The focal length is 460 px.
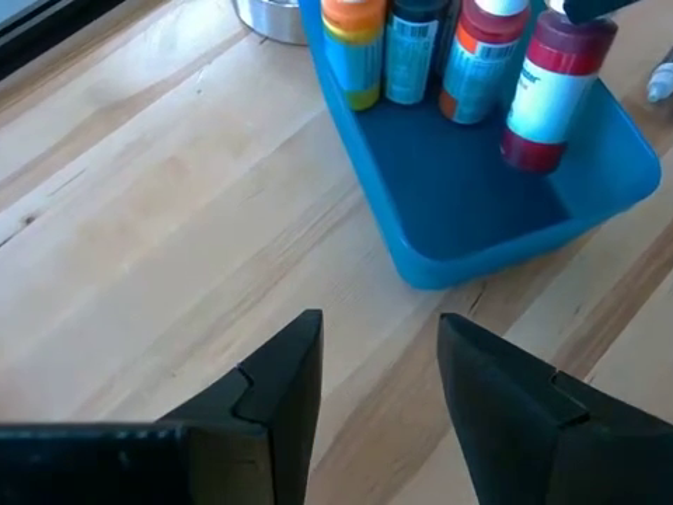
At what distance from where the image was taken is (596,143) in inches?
9.73

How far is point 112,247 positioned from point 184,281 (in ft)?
0.166

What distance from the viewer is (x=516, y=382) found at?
7.0 centimetres

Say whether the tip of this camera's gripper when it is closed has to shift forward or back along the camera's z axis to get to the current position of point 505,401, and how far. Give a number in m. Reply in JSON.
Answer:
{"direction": "back", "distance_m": 0.038}

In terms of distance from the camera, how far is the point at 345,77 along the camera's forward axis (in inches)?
10.62

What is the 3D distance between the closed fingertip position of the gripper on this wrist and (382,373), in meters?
0.140

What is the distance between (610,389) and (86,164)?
33.9cm

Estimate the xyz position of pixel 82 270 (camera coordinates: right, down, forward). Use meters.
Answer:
(-0.150, 0.010, 0.269)

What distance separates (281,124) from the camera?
30.5 cm

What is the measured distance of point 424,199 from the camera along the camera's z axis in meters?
0.277

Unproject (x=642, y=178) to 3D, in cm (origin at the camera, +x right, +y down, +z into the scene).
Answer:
(15.3, -3.7, 22.2)

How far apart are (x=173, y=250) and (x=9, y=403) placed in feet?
0.379

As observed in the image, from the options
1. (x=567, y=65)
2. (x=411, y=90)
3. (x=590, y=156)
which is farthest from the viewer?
(x=411, y=90)

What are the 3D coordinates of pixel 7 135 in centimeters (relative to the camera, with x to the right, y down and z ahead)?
(-22.1, -7.9, 30.7)

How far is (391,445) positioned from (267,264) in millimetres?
120

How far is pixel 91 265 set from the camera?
27.0 centimetres

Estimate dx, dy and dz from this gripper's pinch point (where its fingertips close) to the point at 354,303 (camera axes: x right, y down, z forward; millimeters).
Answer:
(-3, 9, 147)

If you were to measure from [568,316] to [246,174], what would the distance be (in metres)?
0.209

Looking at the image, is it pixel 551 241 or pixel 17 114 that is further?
pixel 17 114

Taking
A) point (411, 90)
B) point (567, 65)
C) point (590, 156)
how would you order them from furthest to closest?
point (411, 90) → point (590, 156) → point (567, 65)

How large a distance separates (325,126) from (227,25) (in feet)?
0.387

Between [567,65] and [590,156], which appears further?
[590,156]

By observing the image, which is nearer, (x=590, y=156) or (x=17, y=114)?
(x=590, y=156)

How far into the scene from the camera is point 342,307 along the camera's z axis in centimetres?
25.6

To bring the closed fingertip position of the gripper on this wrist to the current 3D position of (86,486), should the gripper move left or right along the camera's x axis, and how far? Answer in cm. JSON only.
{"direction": "left", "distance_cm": 3.2}

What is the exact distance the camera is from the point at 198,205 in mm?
283

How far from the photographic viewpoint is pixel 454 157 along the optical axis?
0.941 feet
